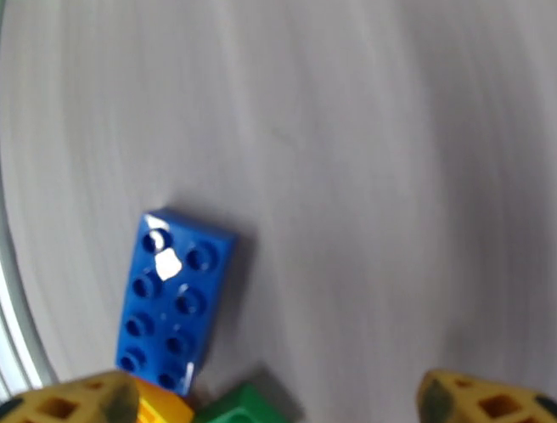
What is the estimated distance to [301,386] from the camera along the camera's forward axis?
133mm

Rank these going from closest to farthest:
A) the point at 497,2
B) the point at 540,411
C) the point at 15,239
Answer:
the point at 540,411 → the point at 497,2 → the point at 15,239

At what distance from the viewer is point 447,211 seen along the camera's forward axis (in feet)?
0.404

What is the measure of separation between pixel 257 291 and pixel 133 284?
46 mm

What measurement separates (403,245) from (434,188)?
24 millimetres

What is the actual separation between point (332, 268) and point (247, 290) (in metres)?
0.032

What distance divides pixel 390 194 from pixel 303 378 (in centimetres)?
8.0

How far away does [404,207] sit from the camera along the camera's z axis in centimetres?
12.4

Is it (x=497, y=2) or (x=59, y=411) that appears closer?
(x=59, y=411)

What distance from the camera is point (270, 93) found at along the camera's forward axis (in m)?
0.123

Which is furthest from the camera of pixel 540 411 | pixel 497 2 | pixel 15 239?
pixel 15 239

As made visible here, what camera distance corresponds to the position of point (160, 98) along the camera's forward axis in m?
0.126

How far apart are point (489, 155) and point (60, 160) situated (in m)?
0.177

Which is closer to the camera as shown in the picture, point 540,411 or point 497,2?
point 540,411

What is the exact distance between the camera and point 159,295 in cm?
11.2

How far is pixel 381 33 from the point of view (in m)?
0.119

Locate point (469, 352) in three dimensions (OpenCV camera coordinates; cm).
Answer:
(8.3, 6.0, 12.7)

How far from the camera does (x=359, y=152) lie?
123mm

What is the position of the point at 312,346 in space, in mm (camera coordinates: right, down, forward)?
(13, 52, 131)

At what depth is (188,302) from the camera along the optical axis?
0.367ft

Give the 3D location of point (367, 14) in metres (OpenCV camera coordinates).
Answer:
(0.034, -0.076, 0.118)

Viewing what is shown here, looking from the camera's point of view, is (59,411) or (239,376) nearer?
(59,411)

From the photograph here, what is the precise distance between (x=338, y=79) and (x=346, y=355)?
0.344 feet
